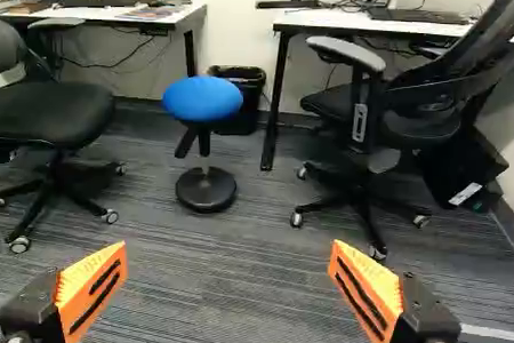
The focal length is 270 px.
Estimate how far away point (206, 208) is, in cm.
131.9
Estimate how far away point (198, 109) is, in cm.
100.3
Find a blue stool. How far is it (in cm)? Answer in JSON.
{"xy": [200, 101], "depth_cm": 101.6}
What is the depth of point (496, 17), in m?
0.63
